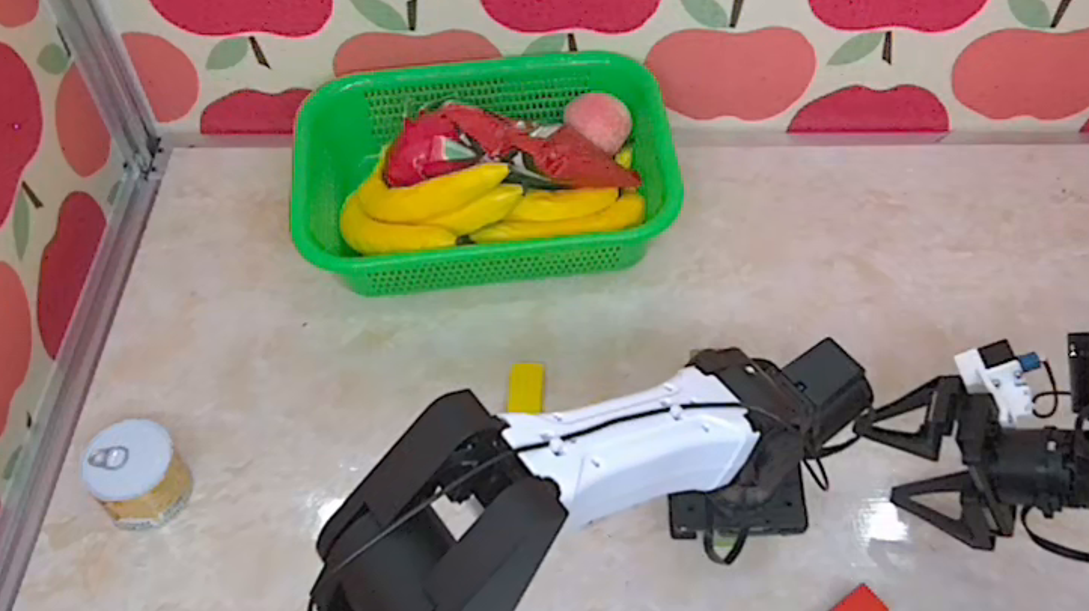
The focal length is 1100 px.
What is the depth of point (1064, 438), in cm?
80.3
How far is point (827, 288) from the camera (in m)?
1.114
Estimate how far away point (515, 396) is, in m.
1.018
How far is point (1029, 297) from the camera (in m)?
1.101
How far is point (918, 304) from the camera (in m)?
1.102
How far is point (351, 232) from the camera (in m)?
1.116
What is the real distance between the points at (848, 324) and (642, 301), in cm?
20.4
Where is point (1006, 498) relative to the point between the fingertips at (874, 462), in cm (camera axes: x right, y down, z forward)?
7.9, 1.2, -7.5
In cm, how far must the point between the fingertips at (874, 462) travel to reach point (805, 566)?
11.2
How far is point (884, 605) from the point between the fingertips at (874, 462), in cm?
11.6
